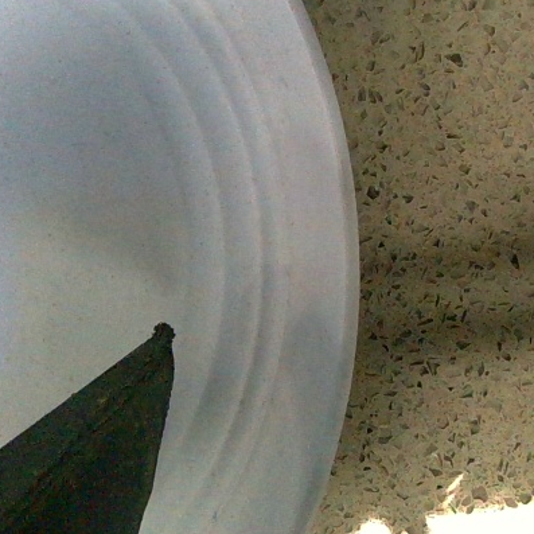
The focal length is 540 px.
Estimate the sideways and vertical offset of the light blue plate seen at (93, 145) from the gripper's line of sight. Left: 6.2 centimeters, up: 2.9 centimeters.
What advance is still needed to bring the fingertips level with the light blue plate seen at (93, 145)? About 3.1 centimeters.
